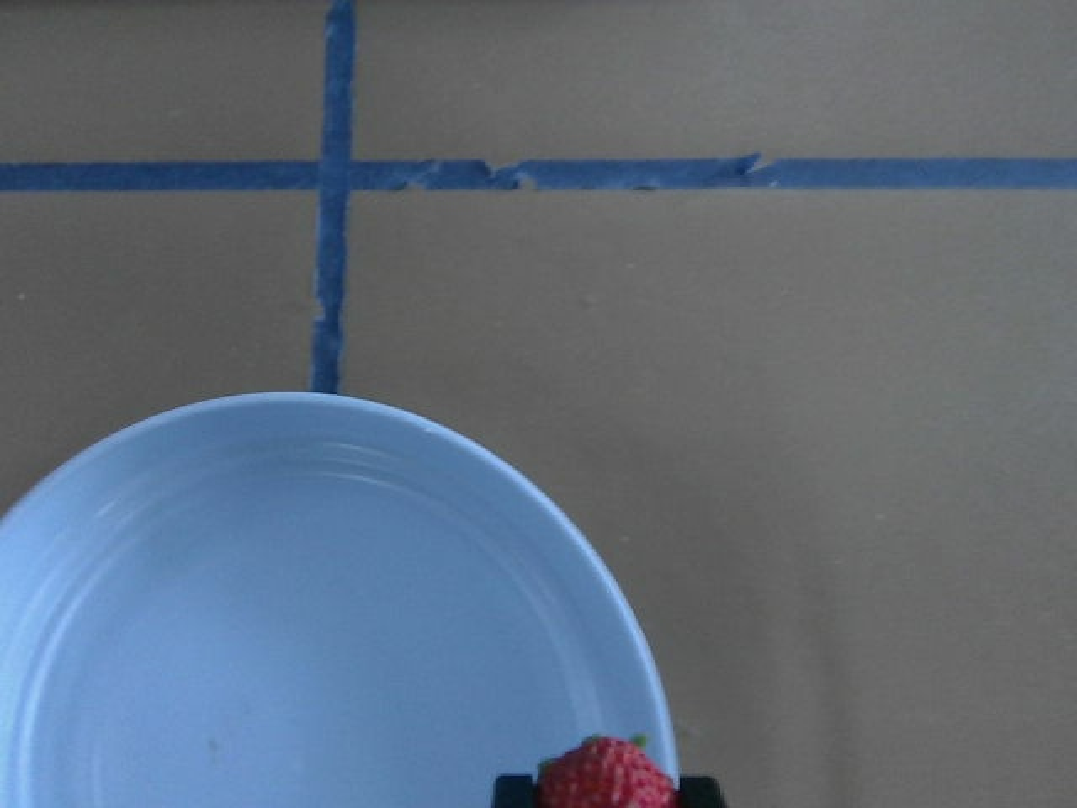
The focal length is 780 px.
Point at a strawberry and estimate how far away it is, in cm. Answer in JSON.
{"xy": [608, 773], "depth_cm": 13.6}
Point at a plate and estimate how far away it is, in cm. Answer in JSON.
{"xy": [278, 598], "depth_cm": 22.7}
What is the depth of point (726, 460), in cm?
23.0
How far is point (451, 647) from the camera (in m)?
0.22
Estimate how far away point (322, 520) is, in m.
0.23
